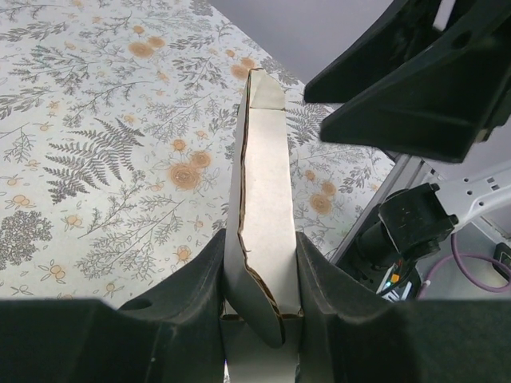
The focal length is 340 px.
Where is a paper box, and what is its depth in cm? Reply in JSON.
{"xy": [259, 255], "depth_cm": 11.5}
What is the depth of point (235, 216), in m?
0.13
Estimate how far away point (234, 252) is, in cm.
11.4
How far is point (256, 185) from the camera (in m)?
0.14
